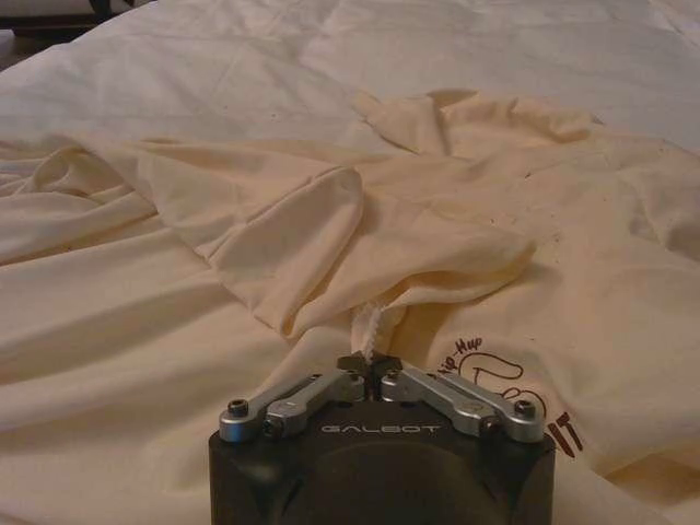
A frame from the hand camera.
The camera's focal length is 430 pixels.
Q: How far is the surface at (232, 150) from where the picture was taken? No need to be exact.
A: About 36 cm.
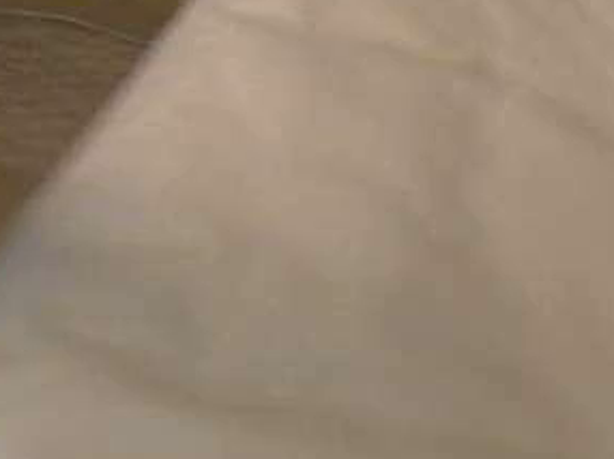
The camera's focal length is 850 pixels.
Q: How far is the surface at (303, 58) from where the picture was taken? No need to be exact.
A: About 56 cm.
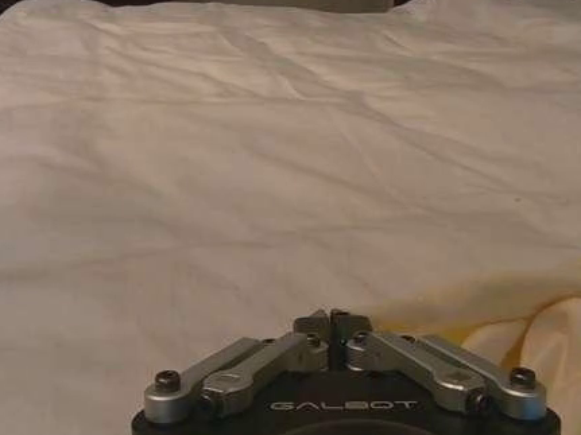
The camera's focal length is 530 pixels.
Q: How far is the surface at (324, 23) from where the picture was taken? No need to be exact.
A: About 128 cm.
